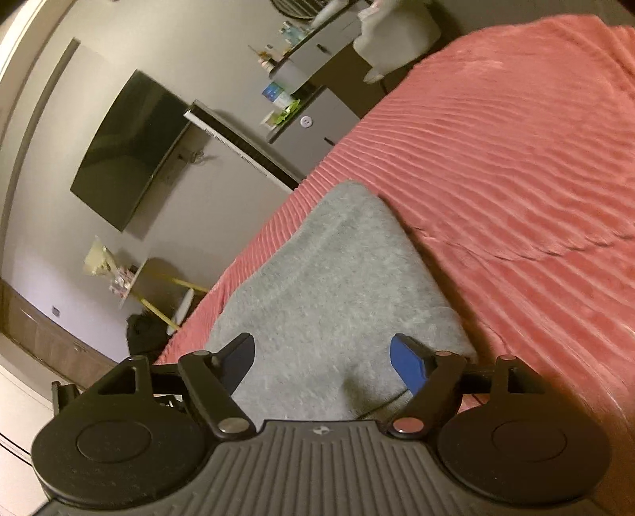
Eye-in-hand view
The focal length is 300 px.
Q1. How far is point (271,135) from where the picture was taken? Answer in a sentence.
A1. The depth of point (271,135) is 4.8 feet.

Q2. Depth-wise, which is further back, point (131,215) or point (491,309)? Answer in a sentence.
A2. Comparing point (131,215) with point (491,309), the object at greater depth is point (131,215).

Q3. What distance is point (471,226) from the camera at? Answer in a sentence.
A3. The distance from the camera to point (471,226) comes out to 0.7 feet.

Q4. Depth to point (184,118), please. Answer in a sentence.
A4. From the lens, point (184,118) is about 4.9 feet away.

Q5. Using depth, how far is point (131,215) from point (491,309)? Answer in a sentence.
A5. A string stretched from point (131,215) to point (491,309) would measure 7.3 feet.

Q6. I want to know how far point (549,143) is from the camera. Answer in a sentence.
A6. The distance from the camera to point (549,143) comes out to 0.6 feet.

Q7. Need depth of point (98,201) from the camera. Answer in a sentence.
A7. The camera sees point (98,201) at a depth of 5.3 feet.

